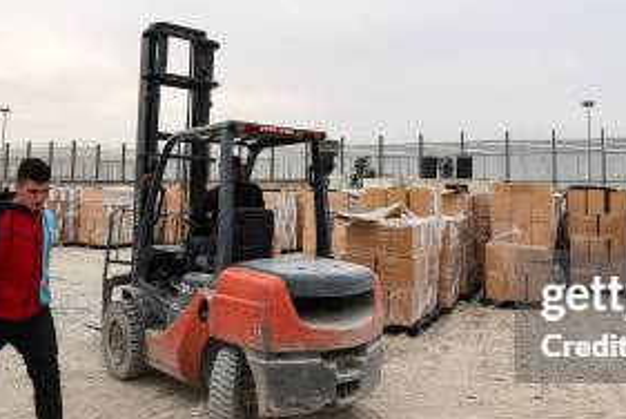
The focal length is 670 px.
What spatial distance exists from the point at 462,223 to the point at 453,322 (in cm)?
184

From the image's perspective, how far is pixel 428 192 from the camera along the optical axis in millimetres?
9110

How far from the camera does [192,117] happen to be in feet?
21.8

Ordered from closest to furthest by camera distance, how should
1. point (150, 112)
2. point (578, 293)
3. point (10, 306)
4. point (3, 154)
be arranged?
point (10, 306), point (150, 112), point (578, 293), point (3, 154)

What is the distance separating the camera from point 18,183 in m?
4.22

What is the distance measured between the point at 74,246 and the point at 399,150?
12.3m

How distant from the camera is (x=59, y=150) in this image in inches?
1335

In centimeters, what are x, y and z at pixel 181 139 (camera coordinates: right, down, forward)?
(-107, -60, 573)

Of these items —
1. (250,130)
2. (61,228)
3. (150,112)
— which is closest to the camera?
(250,130)

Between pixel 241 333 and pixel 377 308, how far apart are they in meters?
1.08

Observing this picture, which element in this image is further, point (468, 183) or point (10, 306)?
point (468, 183)

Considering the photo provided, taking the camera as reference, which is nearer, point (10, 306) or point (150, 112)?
point (10, 306)

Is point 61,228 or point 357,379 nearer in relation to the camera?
point 357,379

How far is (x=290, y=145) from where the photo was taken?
618cm

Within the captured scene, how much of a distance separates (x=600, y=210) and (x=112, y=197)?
23.8 feet

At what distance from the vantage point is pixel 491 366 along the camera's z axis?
6.60m

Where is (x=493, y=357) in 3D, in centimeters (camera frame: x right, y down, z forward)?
(191, 155, 695)

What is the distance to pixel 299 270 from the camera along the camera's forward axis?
477 centimetres

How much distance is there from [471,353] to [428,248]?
160 cm

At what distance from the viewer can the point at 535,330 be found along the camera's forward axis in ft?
26.9

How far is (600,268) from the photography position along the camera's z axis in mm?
9970

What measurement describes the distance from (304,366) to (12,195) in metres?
2.12

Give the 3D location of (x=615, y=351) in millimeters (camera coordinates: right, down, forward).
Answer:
(3333, 1554, 7102)
